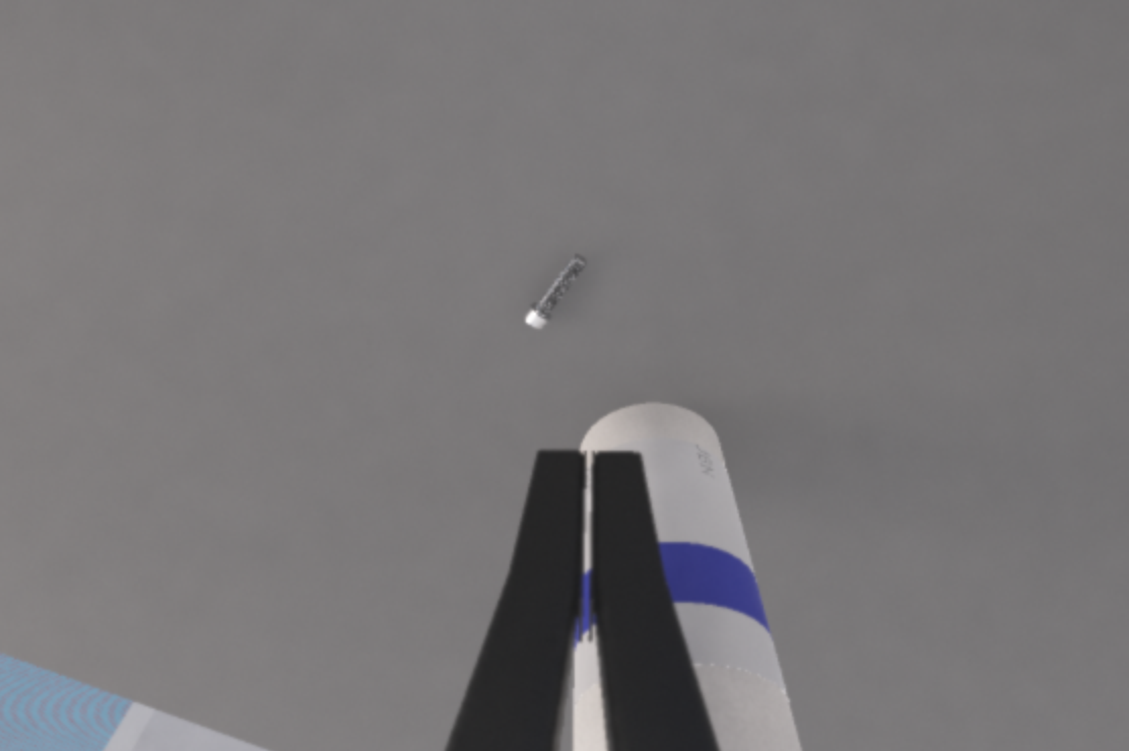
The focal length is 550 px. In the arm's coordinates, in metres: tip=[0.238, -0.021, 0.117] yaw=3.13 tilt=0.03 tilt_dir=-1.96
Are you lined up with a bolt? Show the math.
Bolt: pixel (555, 293)
Going straight down, the gripper lands at: (589, 305)
Gap right in the picture: about -0.009 m
Gap up in the picture: about 0.006 m
Picture right, in the arm's axes = (cos(yaw), sin(yaw)) = (cos(3.13), sin(3.13)) = (-1.000, 0.012)
Picture up, in the arm's axes = (-sin(yaw), cos(yaw)) = (-0.012, -1.000)
Move = gap right * picture right + gap up * picture up = -0.009 * (-1.000, 0.012) + 0.006 * (-0.012, -1.000) = (0.009, -0.006) m
Goal = tip + move = (0.238, -0.021) + (0.009, -0.006) = (0.247, -0.027) m
Length of the move = sqrt(0.009^2 + (-0.006)^2) = 0.011 m
Lined up (within 0.02 m)? 0.011 < 0.02, so yes
